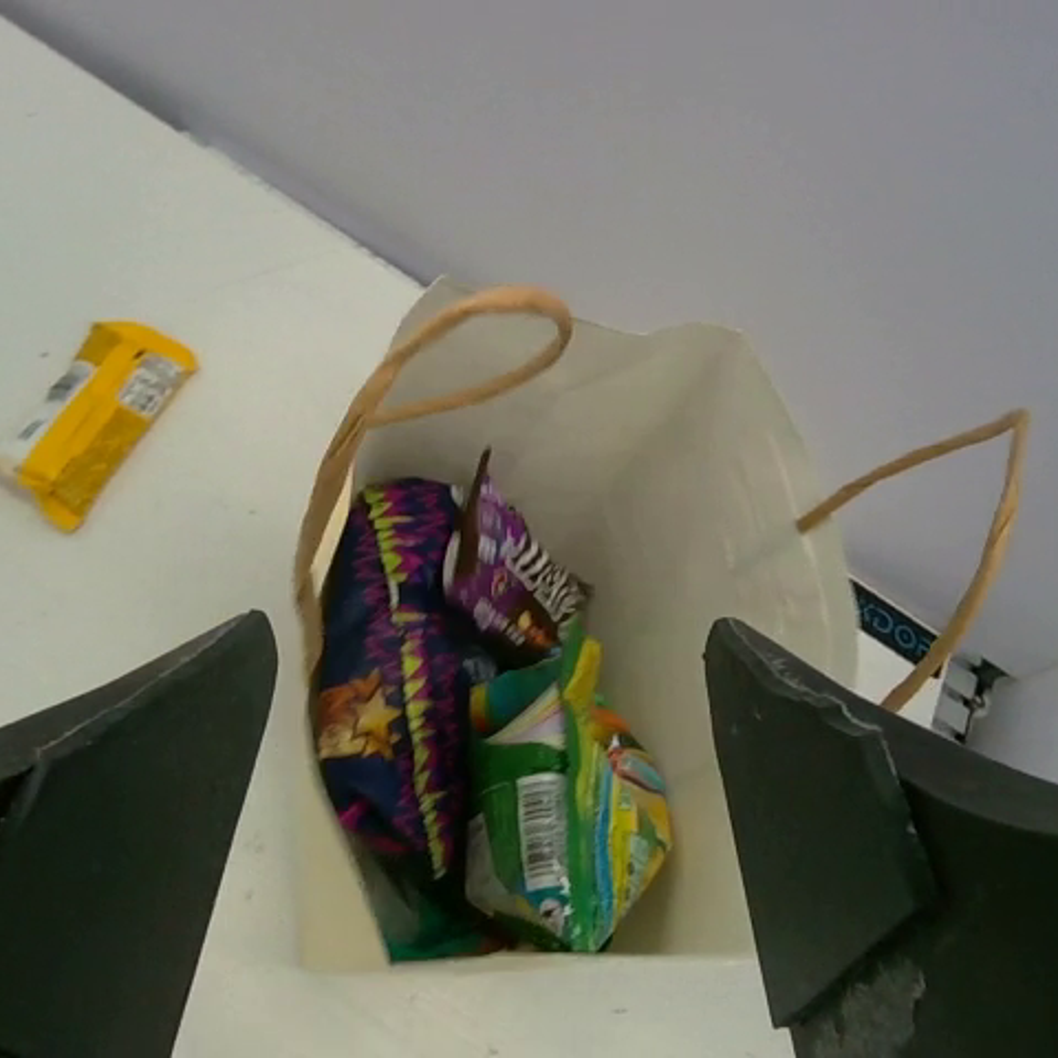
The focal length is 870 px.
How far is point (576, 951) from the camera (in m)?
0.273
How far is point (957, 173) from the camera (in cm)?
40.0
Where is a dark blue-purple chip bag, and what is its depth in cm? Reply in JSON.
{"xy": [386, 662], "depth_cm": 31.6}
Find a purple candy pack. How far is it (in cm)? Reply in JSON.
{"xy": [516, 565], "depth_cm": 35.6}
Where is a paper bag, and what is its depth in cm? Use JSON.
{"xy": [704, 474], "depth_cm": 34.0}
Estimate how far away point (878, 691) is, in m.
0.588
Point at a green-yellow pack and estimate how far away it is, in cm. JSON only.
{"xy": [574, 812], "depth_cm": 27.5}
